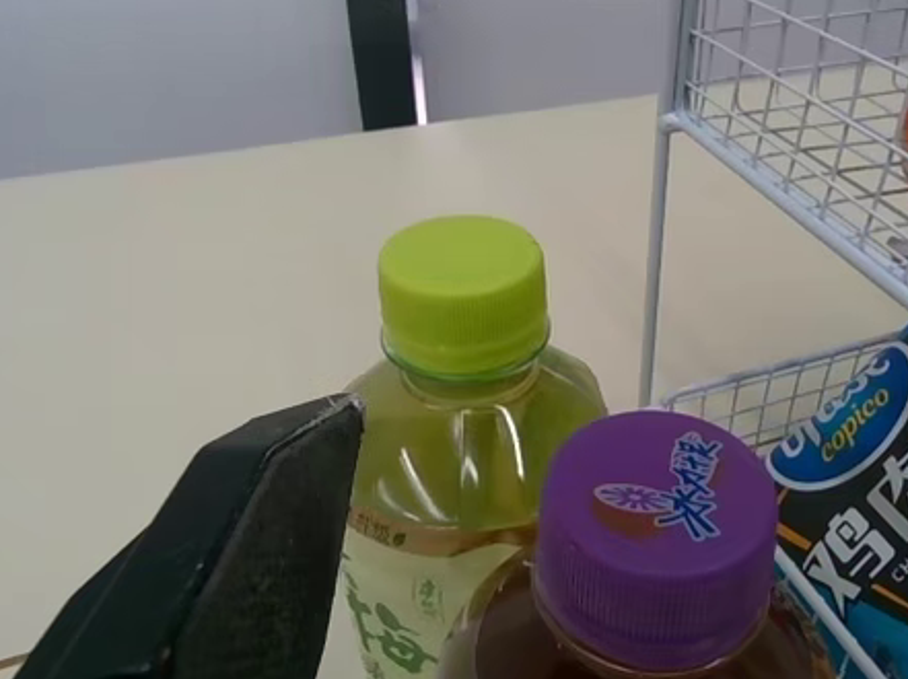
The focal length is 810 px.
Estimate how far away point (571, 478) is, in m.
0.099
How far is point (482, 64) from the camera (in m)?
0.762
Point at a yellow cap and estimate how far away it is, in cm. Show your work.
Pixel: (464, 311)
Opposite edges: (382, 301), (544, 290)
Apparent span = √((544 - 382)² + (301 - 290)²) = 162 px
True span ≈ 2.8 cm
Depth = focal length × true span / apparent span = 810 × 2.8 / 162 = 14.0 cm
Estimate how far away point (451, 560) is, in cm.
14.7
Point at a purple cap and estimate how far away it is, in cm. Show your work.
Pixel: (657, 505)
Opposite edges: (655, 412), (655, 669)
Apparent span = 669 - 412 = 257 px
True span ≈ 3.2 cm
Depth = focal length × true span / apparent span = 810 × 3.2 / 257 = 10.1 cm
